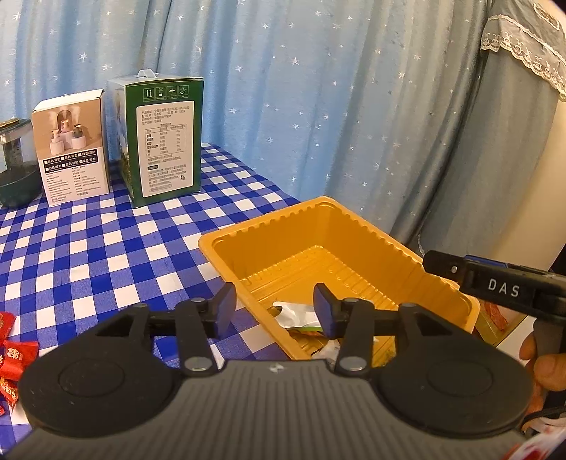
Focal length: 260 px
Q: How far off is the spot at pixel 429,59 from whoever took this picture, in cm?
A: 71.6 cm
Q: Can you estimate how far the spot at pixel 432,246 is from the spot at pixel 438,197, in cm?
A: 22.4 cm
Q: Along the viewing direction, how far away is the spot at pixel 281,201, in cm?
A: 46.5 cm
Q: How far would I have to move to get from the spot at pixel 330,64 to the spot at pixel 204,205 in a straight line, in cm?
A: 64.0 cm
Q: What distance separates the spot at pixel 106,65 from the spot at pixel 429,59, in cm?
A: 102.9 cm
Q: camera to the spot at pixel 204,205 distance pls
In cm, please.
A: 42.5 cm
